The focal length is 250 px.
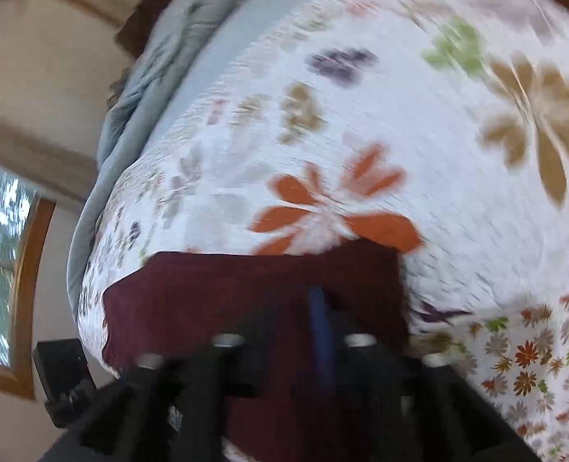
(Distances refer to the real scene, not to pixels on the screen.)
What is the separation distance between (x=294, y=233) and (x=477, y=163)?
0.172 metres

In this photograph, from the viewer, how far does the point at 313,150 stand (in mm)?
255

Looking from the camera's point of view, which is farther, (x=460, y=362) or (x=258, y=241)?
(x=258, y=241)

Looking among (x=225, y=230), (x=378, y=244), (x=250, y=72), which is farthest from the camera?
(x=250, y=72)

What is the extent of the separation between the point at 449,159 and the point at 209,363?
196 mm

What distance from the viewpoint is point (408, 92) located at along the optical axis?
0.192 m

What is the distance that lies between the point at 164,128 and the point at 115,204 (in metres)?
0.373

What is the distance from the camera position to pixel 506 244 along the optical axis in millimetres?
116

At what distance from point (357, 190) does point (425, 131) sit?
7.9 centimetres

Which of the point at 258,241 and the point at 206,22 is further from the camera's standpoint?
the point at 206,22

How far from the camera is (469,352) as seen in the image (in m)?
0.113

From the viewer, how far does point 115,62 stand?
1.452 metres

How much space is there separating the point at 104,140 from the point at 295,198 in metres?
1.339

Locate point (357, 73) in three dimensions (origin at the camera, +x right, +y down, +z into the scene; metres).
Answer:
(0.083, -0.184, 0.244)

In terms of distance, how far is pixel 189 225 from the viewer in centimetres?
39.3

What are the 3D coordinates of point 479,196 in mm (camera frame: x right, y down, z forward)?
(133, -24, 135)

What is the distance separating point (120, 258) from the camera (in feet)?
2.104

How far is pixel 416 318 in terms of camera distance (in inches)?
5.74

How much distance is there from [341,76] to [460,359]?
12.10 inches

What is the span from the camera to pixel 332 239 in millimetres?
210

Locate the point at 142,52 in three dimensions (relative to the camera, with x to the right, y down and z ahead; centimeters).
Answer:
(-113.8, -141.7, 140.1)

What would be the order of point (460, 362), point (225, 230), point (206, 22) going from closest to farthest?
point (460, 362), point (225, 230), point (206, 22)

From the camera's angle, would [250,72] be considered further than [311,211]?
Yes
